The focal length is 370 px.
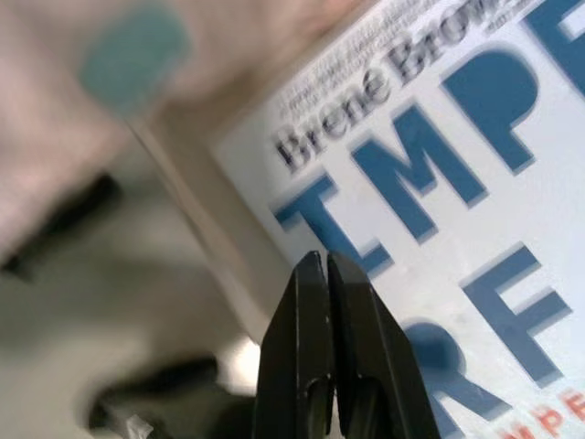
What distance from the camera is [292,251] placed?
4.91 inches

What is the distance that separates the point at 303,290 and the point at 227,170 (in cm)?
6.2

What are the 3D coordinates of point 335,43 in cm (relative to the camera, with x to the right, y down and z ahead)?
(1.5, -5.6, 12.0)

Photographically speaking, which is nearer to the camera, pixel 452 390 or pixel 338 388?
pixel 338 388

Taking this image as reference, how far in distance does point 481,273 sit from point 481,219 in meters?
0.017

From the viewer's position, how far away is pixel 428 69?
0.118 m

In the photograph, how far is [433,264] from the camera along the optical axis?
11.7 cm

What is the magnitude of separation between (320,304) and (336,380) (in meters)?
0.016

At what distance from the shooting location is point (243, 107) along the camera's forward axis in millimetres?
122

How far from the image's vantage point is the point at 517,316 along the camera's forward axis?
0.113 meters

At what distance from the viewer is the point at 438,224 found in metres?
0.116

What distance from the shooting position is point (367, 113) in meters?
0.121

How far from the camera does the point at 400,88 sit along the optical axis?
0.392ft

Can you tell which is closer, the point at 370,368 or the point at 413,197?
the point at 370,368

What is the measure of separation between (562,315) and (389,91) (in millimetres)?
85

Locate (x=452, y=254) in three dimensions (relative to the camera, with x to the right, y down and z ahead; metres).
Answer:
(0.051, 0.012, 0.116)

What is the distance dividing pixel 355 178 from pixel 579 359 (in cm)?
8.5

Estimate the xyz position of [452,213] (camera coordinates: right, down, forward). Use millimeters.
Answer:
(51, -1, 116)

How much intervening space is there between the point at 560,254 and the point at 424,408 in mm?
77

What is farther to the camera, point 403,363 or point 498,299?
point 498,299

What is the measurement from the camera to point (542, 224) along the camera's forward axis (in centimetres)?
11.1
